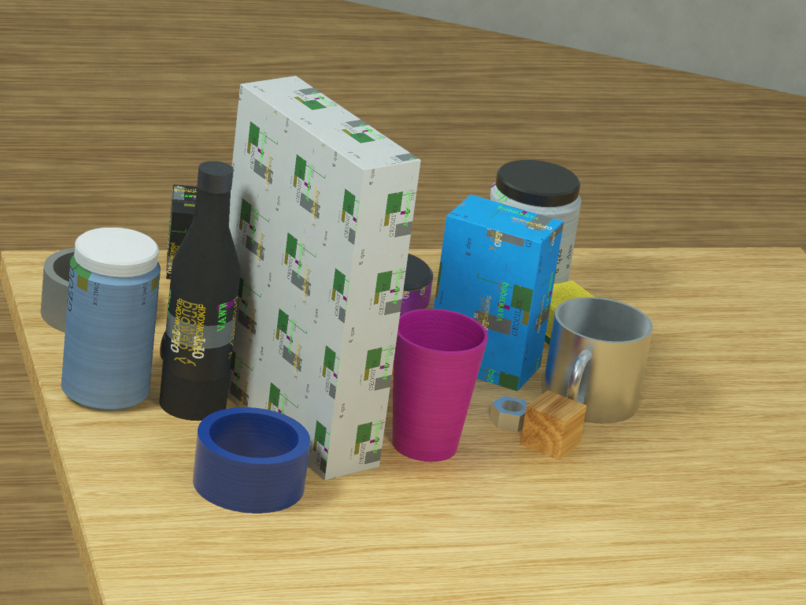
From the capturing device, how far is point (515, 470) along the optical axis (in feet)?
7.844

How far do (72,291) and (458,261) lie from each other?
36.6cm

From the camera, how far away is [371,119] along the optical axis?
474.4 cm

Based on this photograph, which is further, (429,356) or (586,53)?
(586,53)

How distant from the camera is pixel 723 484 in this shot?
7.918 feet

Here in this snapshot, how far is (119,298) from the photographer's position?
2.341m

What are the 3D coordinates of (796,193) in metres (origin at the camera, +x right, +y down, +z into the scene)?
(0.678, -0.188, 4.680)

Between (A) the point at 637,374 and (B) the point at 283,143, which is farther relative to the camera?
(A) the point at 637,374

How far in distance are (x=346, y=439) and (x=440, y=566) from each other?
6.25 inches

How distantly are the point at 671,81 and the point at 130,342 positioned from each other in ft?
9.357

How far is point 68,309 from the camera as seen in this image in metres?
2.372

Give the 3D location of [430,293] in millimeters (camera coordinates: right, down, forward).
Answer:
(26, -9, 2650)

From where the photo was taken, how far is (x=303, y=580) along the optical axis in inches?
86.18

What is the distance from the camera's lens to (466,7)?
520.0cm

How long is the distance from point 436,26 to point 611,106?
44.2cm

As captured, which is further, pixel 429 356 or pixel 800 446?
pixel 800 446

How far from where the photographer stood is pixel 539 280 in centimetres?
248.4
